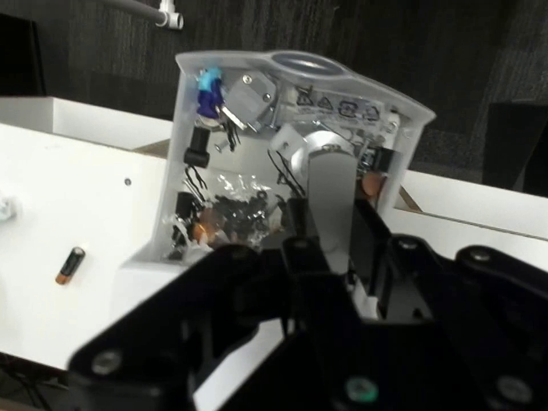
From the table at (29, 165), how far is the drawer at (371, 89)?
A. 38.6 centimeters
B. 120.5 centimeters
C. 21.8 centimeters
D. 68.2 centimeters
A
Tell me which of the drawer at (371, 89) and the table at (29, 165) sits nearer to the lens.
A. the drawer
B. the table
A
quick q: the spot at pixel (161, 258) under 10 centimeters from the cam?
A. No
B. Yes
A
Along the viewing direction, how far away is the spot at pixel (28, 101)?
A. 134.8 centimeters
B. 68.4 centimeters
B
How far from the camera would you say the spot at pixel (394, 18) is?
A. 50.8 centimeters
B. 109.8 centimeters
B
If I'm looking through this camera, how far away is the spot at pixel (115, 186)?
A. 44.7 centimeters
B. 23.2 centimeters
A
